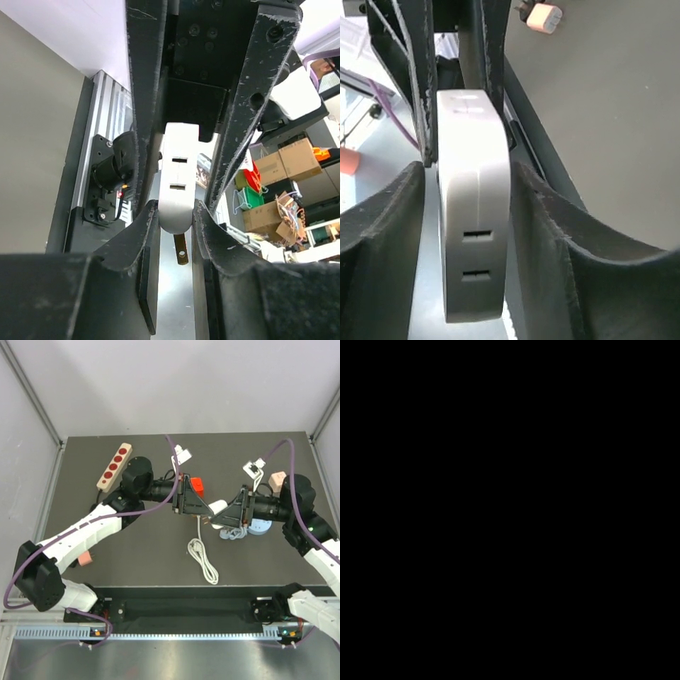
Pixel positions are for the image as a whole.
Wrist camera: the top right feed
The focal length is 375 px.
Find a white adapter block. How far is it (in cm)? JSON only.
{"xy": [475, 209], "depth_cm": 9.2}
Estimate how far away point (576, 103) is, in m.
0.521
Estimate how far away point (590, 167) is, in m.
0.468
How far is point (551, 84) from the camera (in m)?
0.570
